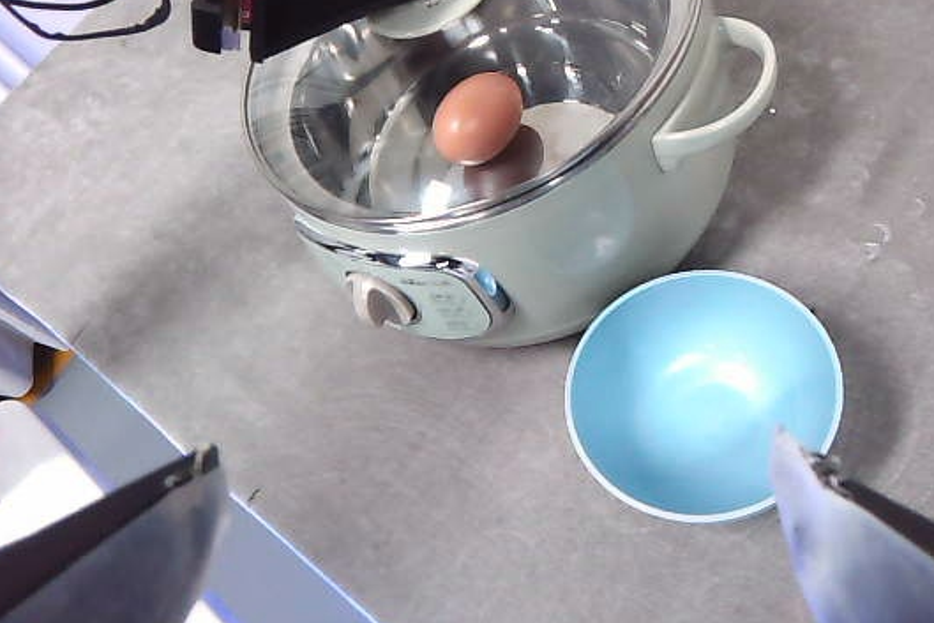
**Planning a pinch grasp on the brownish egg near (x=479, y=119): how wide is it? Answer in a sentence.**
The span of the brownish egg near (x=479, y=119) from edge to edge is 4.8 cm.

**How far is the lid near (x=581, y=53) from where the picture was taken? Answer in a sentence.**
Relative to the camera, the lid near (x=581, y=53) sits at a depth of 47.7 cm.

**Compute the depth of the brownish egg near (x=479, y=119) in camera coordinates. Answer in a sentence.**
The photo places the brownish egg near (x=479, y=119) at a depth of 43.2 cm.

